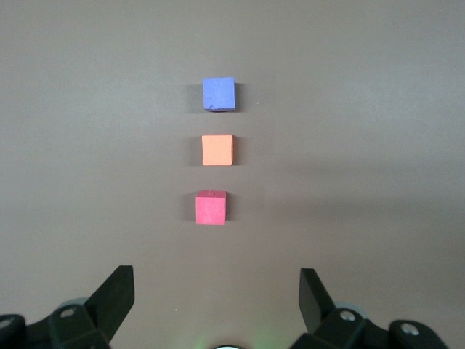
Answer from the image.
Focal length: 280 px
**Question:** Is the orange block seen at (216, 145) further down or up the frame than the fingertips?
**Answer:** up

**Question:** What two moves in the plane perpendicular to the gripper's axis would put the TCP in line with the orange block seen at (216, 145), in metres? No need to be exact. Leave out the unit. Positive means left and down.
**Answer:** +0.03, -0.09

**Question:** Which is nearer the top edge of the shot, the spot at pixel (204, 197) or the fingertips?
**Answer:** the spot at pixel (204, 197)

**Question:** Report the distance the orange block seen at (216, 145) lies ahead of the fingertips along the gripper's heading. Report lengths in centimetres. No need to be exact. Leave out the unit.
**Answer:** 41

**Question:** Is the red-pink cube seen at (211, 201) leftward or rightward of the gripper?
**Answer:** left

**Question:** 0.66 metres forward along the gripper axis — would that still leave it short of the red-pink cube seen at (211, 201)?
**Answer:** no

